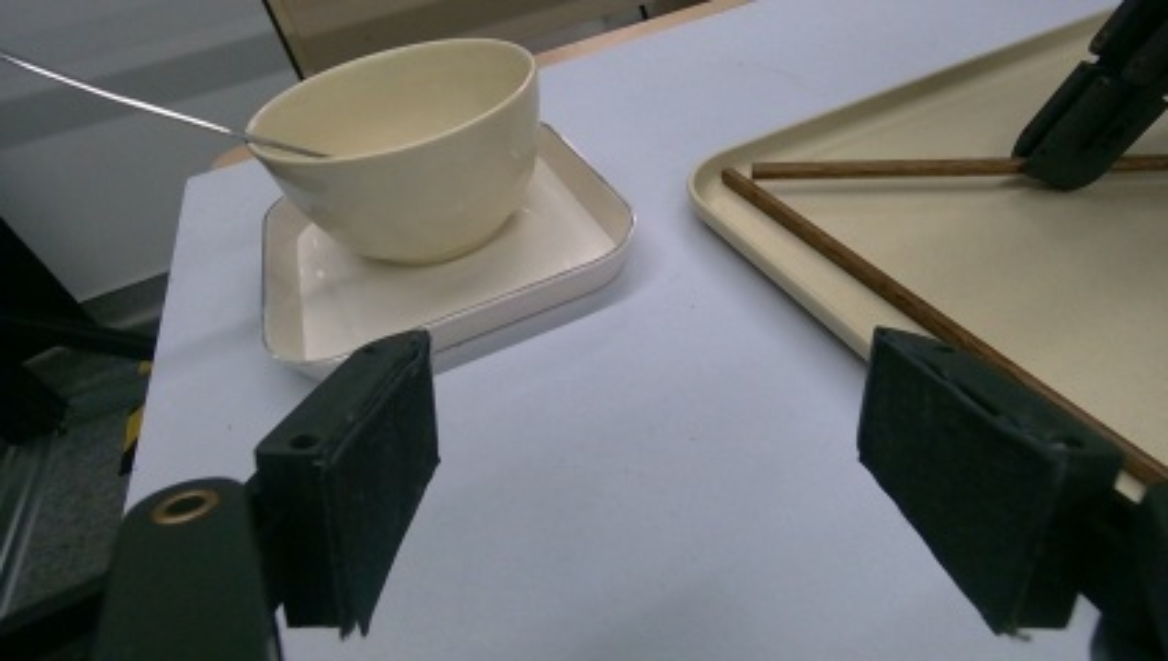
the bowl - width: 10 cm.
the bowl depth: 30 cm.
